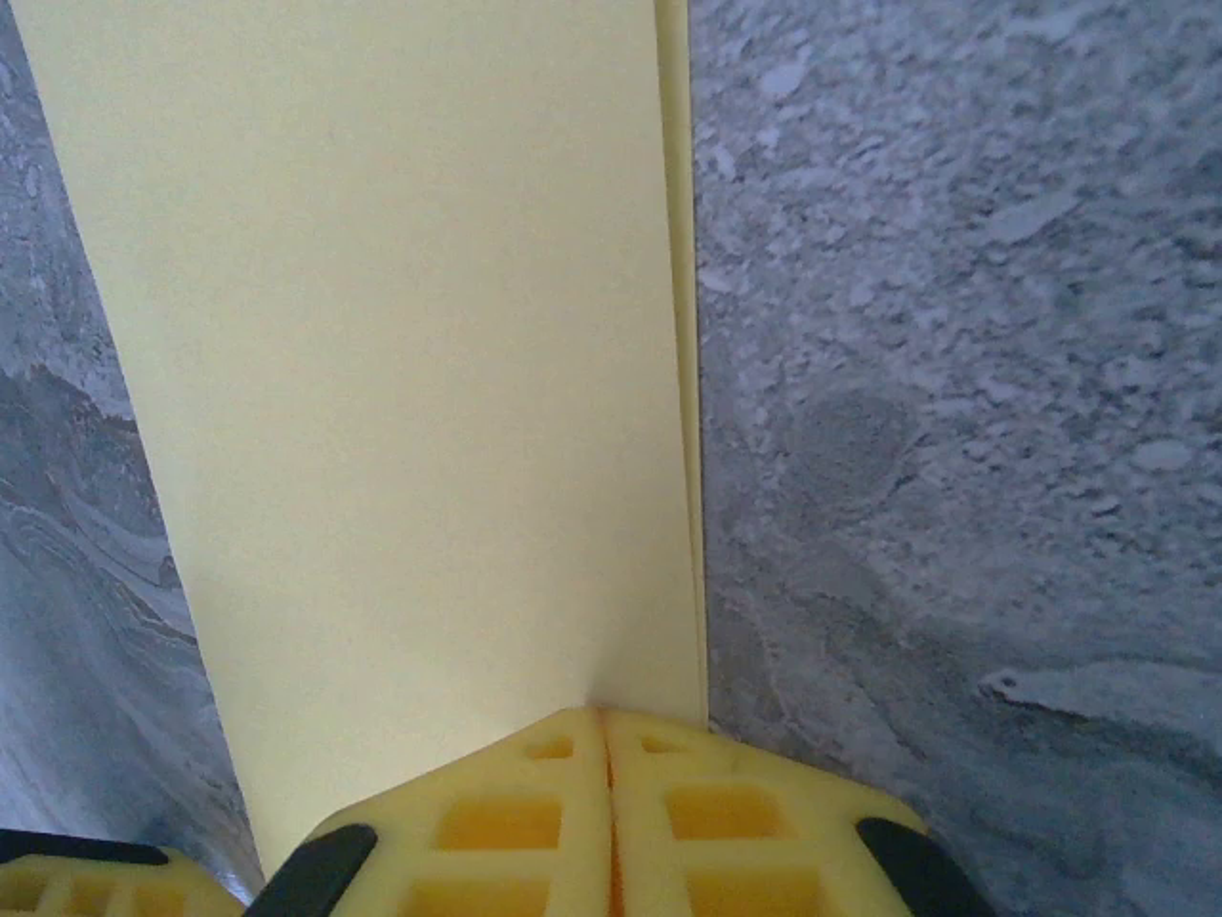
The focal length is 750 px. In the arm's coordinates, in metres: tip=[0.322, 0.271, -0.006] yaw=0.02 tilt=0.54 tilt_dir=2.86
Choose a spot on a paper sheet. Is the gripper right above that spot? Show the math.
Paper sheet: pixel (371, 220)
Where the gripper would land: (621, 741)
Gap right in the image ≈ -0.029 m
Gap up in the image ≈ 0.064 m
Image right, in the arm's axes = (cos(yaw), sin(yaw)) = (cos(0.02), sin(0.02)) = (1.000, 0.020)
Image up, in the arm's axes = (-sin(yaw), cos(yaw)) = (-0.020, 1.000)
Move = gap right × image right + gap up × image up = -0.029 × (1.000, 0.020) + 0.064 × (-0.020, 1.000) = (-0.030, 0.063) m
Goal = tip + move = (0.322, 0.271) + (-0.030, 0.063) = (0.292, 0.334) m
Length of the move = √((-0.030)² + 0.063²) = 0.070 m
Lined up (within 0.02 m)? 0.070 ≥ 0.02, so no
